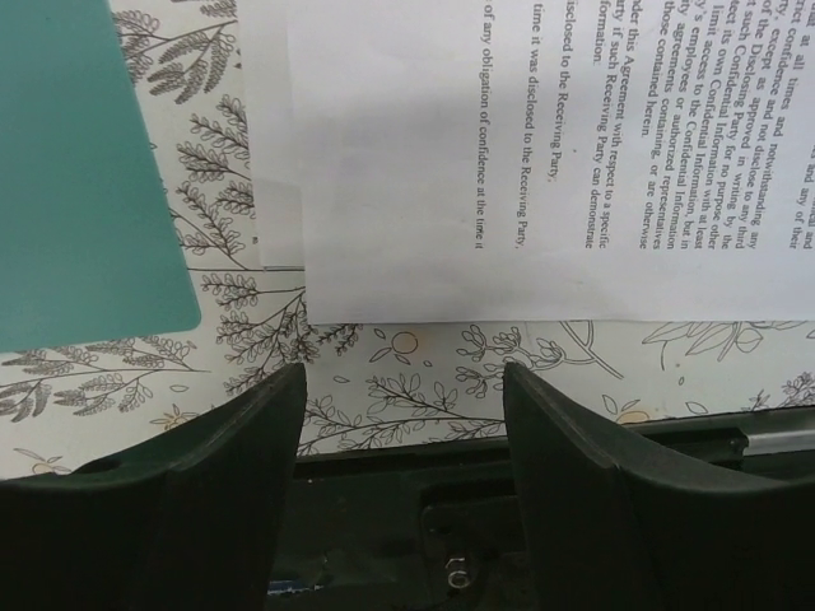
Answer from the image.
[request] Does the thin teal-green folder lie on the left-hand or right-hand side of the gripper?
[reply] left
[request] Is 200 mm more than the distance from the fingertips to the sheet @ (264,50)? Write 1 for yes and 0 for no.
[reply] 1
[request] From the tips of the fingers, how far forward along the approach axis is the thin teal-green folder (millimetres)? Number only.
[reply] 37
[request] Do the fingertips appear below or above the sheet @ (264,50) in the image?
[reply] below
